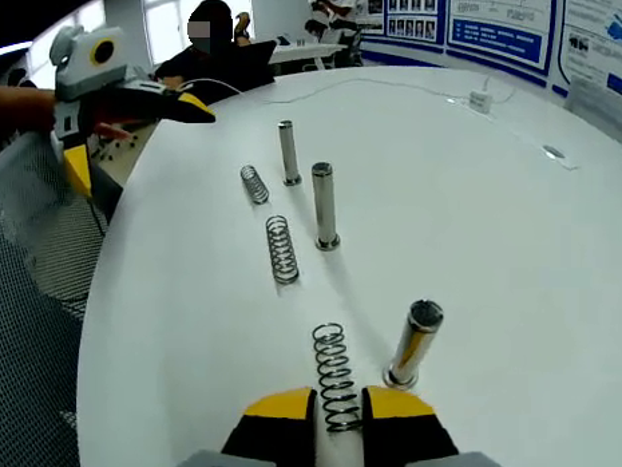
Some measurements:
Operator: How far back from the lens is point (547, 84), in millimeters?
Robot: 1324 millimeters
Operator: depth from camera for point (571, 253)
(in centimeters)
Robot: 15.6 centimeters
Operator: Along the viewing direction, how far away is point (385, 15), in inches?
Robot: 109.6 inches
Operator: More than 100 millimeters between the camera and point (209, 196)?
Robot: yep
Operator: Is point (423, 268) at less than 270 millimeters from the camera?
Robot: yep
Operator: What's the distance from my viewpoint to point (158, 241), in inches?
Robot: 8.5 inches
